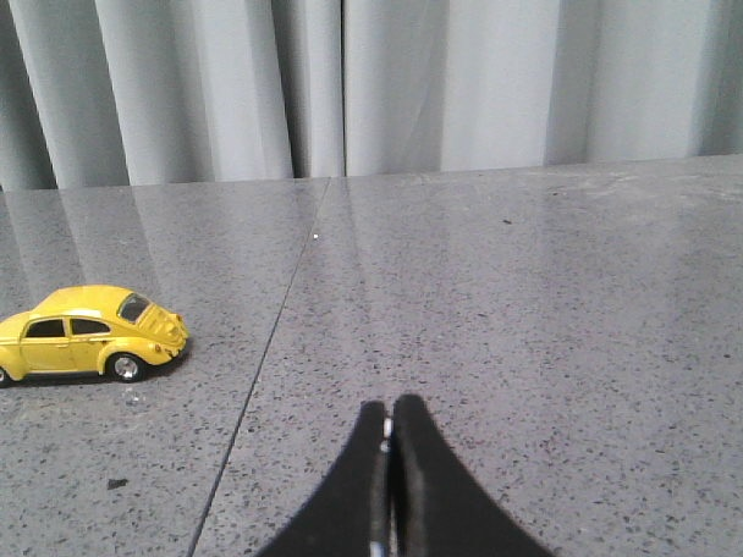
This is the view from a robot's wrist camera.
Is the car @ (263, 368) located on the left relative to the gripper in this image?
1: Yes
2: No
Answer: 1
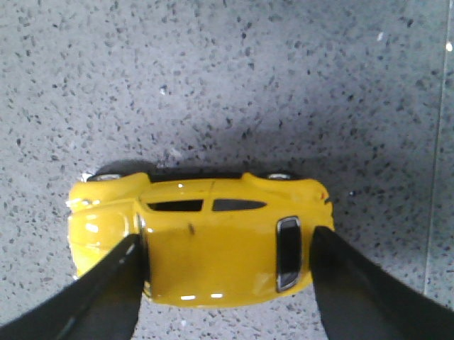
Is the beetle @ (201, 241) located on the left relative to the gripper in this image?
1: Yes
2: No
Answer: 1
